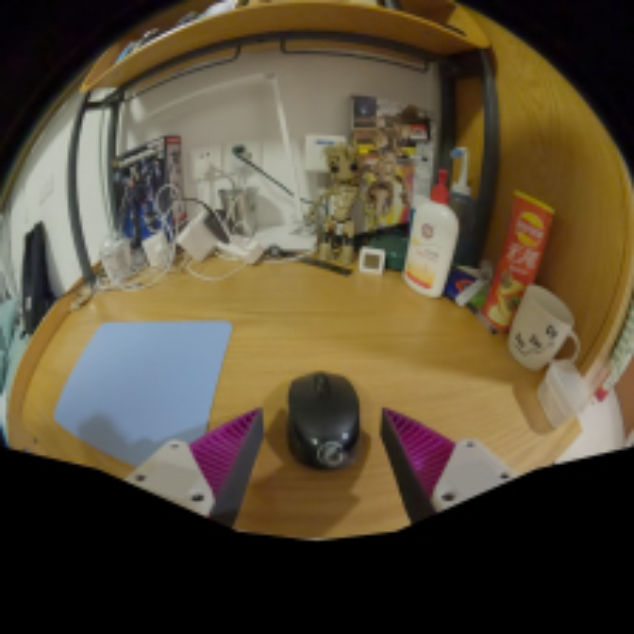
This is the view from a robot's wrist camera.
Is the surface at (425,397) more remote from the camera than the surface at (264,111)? no
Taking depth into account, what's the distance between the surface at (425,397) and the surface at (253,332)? 21.6 centimeters
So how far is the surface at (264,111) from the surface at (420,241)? 46.1 centimeters
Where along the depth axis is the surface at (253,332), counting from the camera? 30.5 centimeters
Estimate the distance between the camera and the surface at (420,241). 34.7 centimeters
